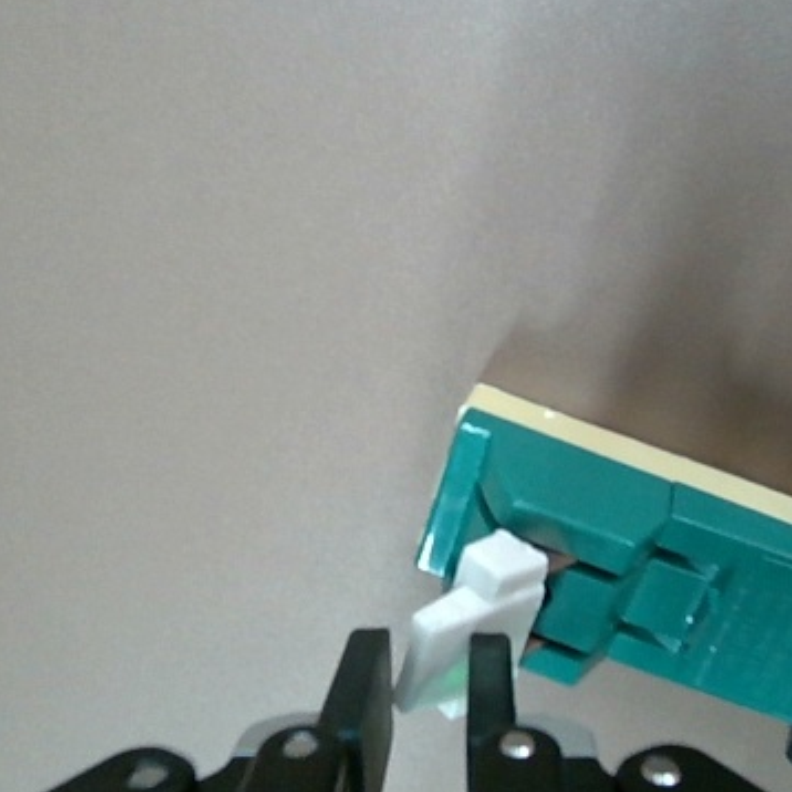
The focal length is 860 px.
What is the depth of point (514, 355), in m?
0.212
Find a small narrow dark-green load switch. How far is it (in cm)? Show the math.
Pixel: (709, 580)
Endpoints: (656, 672), (727, 475)
Size in the image = √((727 - 656)² + (672 - 475)²) = 209 px
Real size ≈ 4.9 cm
Distance = focal length × real size / size in the image = 860 × 4.9 / 209 = 20.2 cm
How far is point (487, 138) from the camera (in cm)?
19.5
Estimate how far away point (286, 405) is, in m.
0.231
